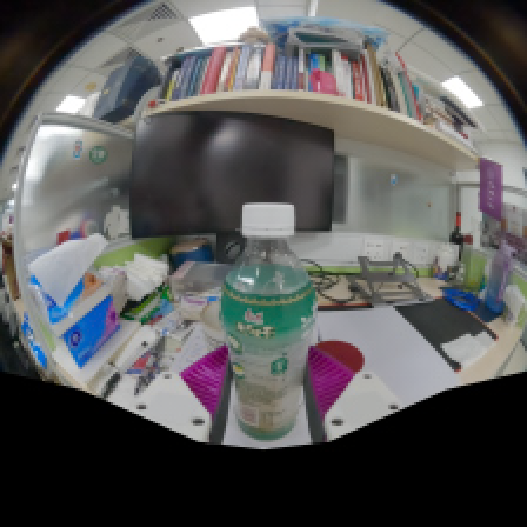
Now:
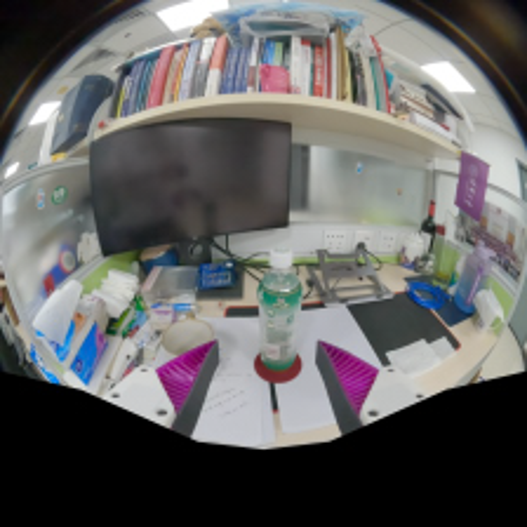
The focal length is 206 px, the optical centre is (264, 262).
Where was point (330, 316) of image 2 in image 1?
[381, 315]
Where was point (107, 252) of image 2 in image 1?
[136, 235]
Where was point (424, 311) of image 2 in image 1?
[462, 312]
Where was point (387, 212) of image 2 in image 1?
[419, 225]
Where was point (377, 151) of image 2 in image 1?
[408, 164]
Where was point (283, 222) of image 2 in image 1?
[326, 226]
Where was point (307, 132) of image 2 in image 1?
[347, 142]
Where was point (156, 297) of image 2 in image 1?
[186, 289]
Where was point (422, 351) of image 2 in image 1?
[470, 343]
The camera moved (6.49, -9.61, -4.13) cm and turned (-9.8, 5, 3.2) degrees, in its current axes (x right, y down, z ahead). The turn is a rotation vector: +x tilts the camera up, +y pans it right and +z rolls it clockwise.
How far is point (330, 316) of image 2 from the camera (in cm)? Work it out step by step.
Same point in image 1: (381, 315)
Lens distortion: too large to triangulate
Depth ≈ 46.9 cm
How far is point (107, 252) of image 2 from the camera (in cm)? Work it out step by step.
Same point in image 1: (136, 235)
Lens distortion: too large to triangulate
Depth ≈ 43.6 cm
